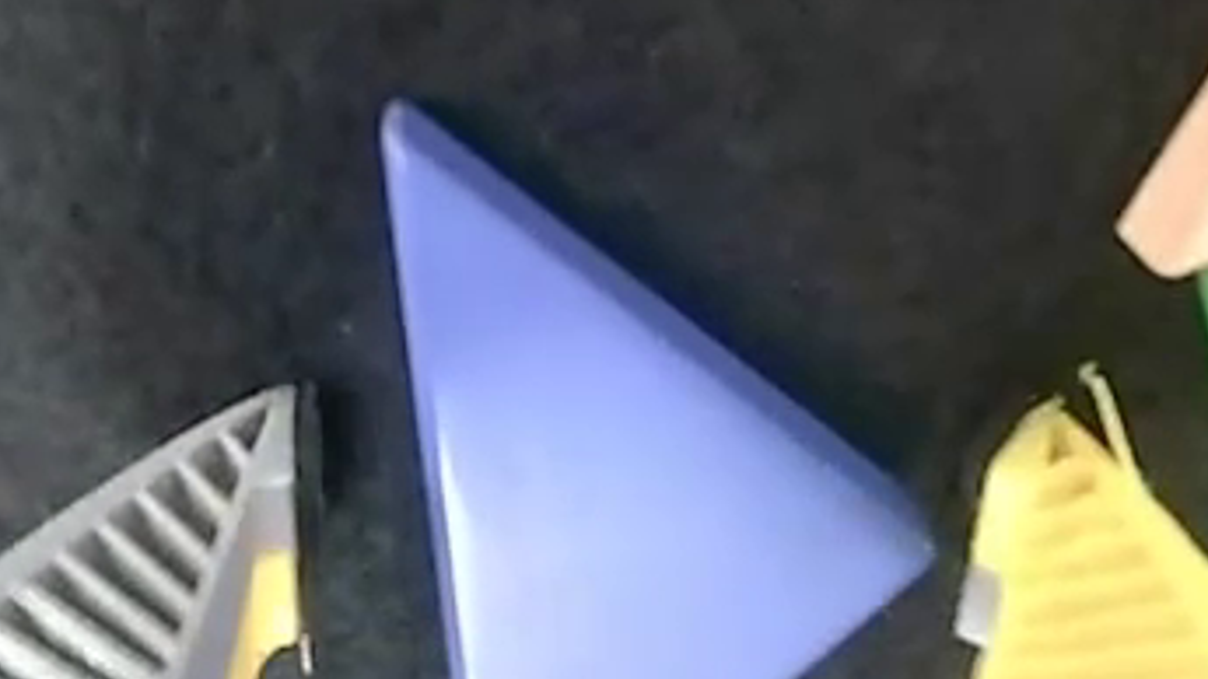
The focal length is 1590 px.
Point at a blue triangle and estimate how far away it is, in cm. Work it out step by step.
Location: (656, 537)
Opposite edges: (432, 518), (866, 463)
Apparent size = √((866 − 432)² + (518 − 463)²) = 437 px
Real size ≈ 3.0 cm
Depth = focal length × real size ÷ apparent size = 1590 × 3.0 ÷ 437 = 10.9 cm
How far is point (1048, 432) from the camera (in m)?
0.111
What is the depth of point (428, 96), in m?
0.103
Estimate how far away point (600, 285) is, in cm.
10.5
